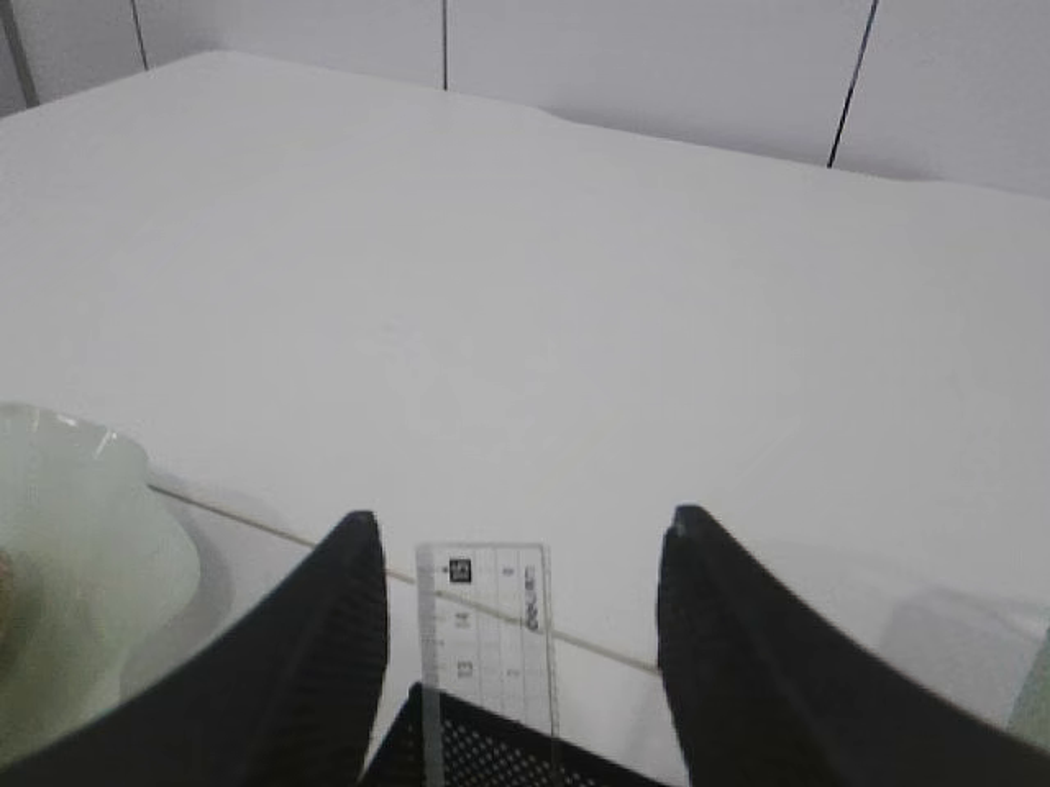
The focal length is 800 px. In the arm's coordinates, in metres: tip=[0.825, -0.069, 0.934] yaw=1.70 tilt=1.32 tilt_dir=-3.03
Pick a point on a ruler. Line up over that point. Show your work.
Ruler: at (486, 643)
Going straight down, the gripper lands at: (501, 754)
Gap right in the image: about -0.003 m
Gap up in the image: about 0.015 m
Image right, in the arm's axes = (cos(yaw), sin(yaw)) = (cos(1.70), sin(1.70)) = (-0.129, 0.992)
Image up, in the arm's axes = (-sin(yaw), cos(yaw)) = (-0.992, -0.129)
Move = gap right * image right + gap up * image up = -0.003 * (-0.129, 0.992) + 0.015 * (-0.992, -0.129) = (-0.014, -0.005) m
Target = tip + move = (0.825, -0.069) + (-0.014, -0.005) = (0.811, -0.074) m
Length of the move = sqrt((-0.014)^2 + (-0.005)^2) = 0.015 m
Lined up to begin with (within 0.02 m)? 0.015 < 0.02, so yes
